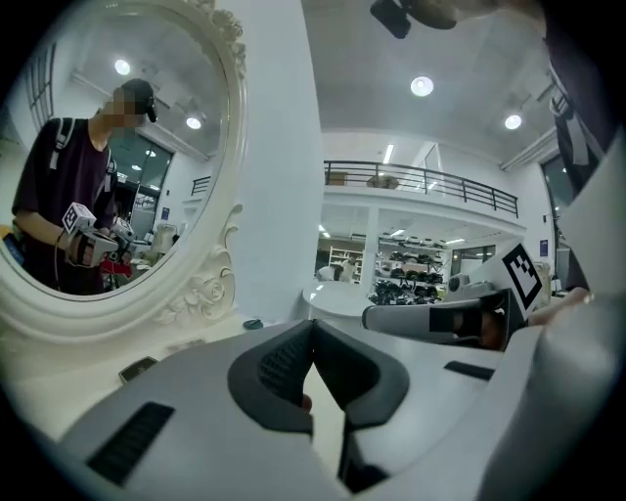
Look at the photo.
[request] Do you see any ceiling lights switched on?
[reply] Yes, several ceiling lights are glowing.
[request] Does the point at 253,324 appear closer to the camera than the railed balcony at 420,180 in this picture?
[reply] Yes
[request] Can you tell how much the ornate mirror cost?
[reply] No, I can't tell its price.
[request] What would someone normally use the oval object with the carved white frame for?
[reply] It is a mirror, normally used for looking at one's reflection.
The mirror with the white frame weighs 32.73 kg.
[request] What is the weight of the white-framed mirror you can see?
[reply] 32.73 kg
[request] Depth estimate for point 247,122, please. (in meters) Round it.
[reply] 0.3 meters
